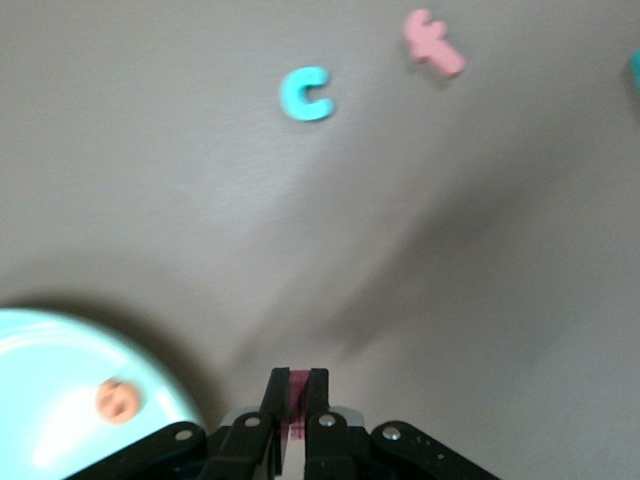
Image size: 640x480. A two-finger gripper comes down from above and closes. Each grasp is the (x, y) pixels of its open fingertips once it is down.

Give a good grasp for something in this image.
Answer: [[267, 118], [350, 72]]

